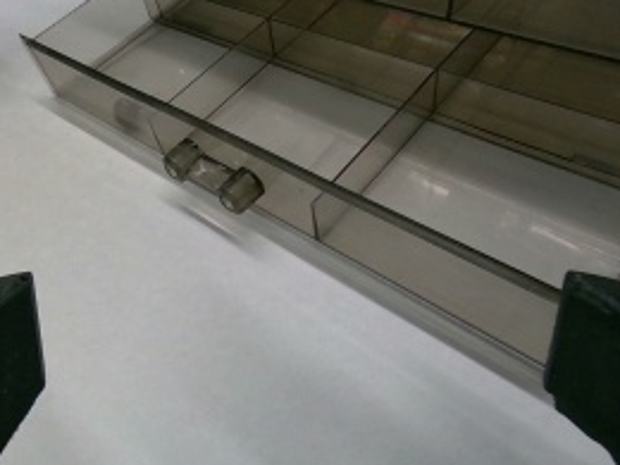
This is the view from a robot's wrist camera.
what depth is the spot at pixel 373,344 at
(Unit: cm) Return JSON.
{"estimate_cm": 13.6}

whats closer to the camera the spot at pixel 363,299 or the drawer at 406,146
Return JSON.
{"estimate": "spot at pixel 363,299"}

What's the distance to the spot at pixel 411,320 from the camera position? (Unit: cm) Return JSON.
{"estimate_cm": 14.0}

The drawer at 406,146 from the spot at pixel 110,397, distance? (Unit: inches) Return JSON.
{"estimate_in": 4.8}

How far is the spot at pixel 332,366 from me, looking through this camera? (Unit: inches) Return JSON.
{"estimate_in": 5.2}

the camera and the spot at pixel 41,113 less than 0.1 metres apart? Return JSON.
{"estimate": false}

